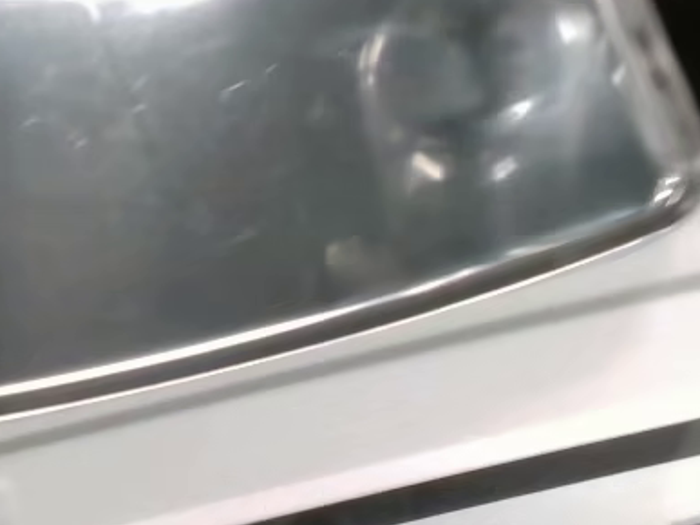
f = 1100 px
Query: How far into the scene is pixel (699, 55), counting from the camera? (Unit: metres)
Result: 0.235 m
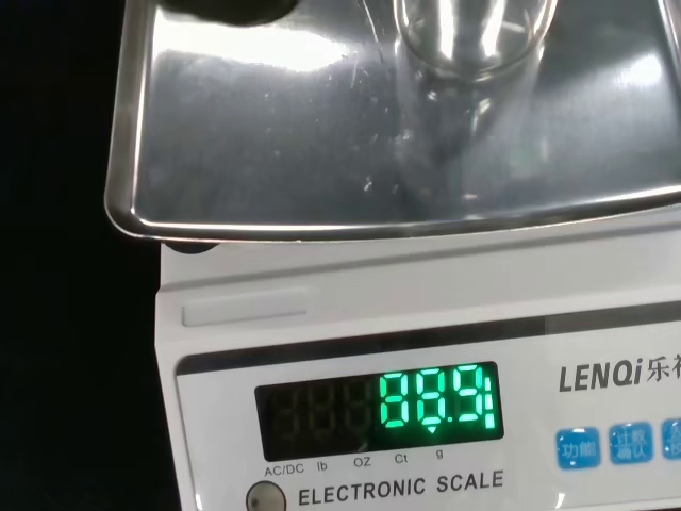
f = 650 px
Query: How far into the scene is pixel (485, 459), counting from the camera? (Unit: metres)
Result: 0.197 m
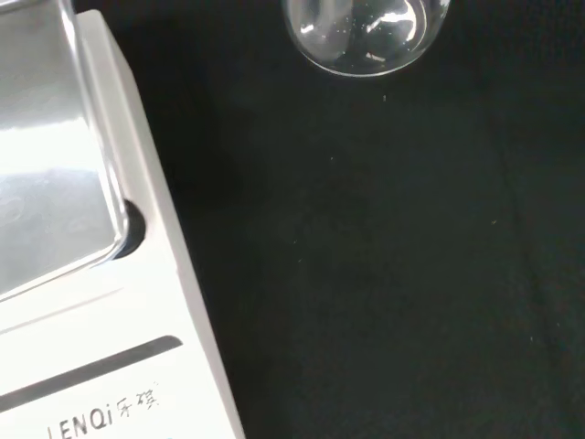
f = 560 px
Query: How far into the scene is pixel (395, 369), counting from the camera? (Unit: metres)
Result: 0.243 m
